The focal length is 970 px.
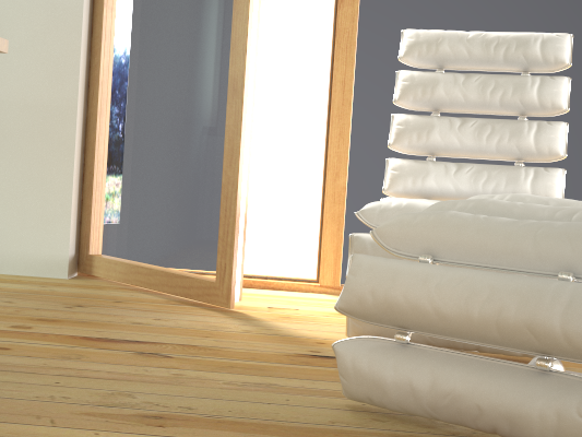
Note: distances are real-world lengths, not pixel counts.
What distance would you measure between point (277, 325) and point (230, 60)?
839 millimetres

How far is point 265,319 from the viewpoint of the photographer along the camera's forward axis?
295 centimetres

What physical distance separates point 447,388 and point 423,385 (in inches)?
1.9

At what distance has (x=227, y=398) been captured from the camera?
191 cm

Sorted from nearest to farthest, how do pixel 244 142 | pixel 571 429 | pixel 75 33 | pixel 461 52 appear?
pixel 571 429 → pixel 244 142 → pixel 461 52 → pixel 75 33

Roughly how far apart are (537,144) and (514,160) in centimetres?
10

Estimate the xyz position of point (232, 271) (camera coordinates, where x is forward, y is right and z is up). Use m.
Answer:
(3.01, -0.18, -0.16)

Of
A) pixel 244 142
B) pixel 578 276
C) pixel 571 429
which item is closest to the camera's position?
pixel 571 429

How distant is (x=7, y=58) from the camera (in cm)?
356

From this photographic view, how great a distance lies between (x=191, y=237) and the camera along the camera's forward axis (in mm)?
3188

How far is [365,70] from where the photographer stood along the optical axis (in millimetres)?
3644

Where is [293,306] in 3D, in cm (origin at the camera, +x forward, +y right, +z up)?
(327, 1, -30)

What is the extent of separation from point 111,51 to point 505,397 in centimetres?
236

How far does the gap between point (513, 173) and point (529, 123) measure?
176 millimetres

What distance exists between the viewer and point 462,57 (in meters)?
3.24

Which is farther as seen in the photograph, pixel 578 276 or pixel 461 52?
pixel 461 52

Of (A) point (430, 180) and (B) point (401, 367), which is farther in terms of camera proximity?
(A) point (430, 180)

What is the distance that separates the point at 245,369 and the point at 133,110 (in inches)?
60.2

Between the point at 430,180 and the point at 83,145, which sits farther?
the point at 83,145

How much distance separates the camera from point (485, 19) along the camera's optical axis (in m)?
3.61

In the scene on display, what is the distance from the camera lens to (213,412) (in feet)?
5.90

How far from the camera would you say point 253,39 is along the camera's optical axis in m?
3.01

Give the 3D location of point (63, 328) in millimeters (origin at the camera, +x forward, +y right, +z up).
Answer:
(2559, -602, -291)
